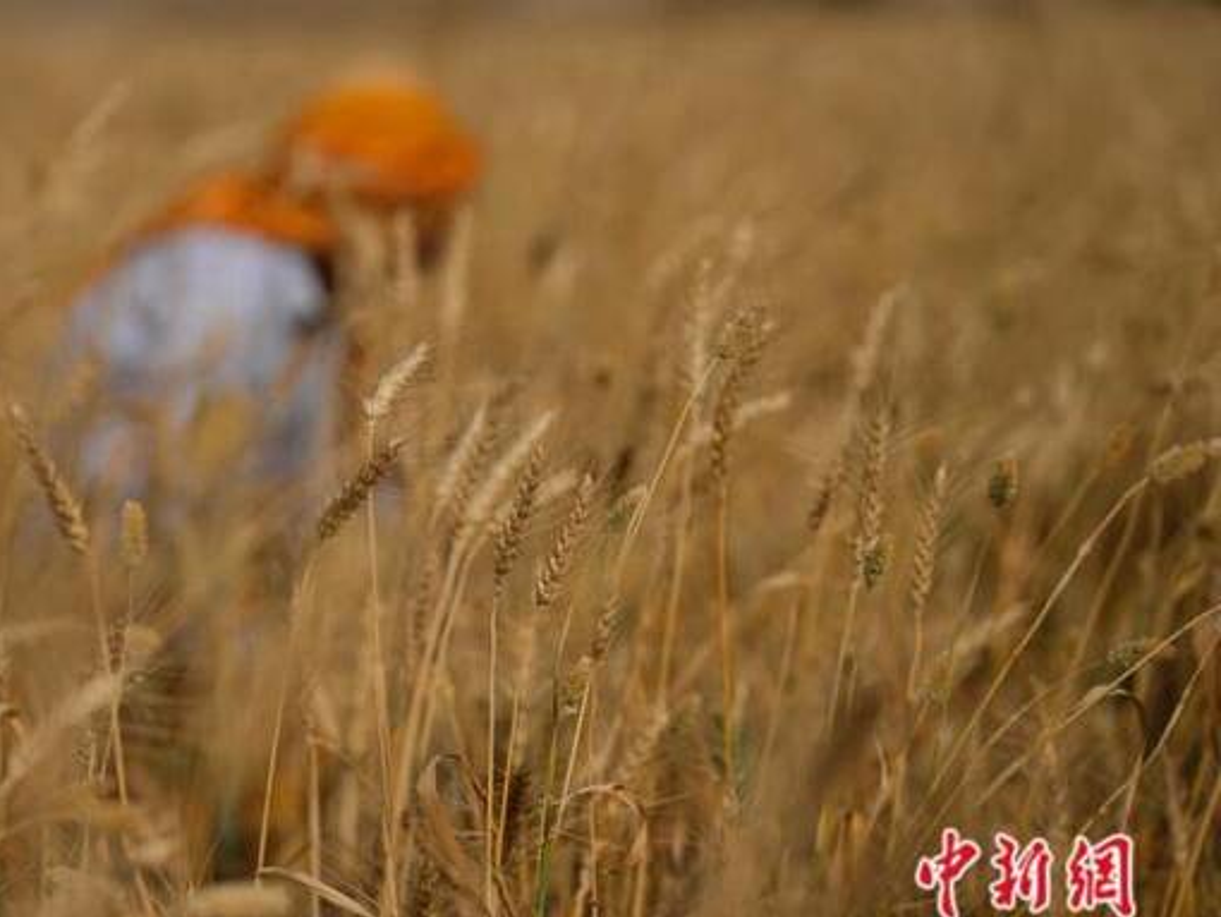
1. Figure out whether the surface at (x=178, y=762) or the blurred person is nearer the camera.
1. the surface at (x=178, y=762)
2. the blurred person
1
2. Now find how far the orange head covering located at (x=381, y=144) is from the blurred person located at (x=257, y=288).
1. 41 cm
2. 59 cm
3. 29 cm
3
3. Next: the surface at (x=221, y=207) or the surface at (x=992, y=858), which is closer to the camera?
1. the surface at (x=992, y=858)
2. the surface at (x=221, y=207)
1
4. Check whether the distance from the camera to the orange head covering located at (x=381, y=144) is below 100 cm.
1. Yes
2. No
2
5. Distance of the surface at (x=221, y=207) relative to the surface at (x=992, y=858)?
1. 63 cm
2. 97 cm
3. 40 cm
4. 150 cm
4
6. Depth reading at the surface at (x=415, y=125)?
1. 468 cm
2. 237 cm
2
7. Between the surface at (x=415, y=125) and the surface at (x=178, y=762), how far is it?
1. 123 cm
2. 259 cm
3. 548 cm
1
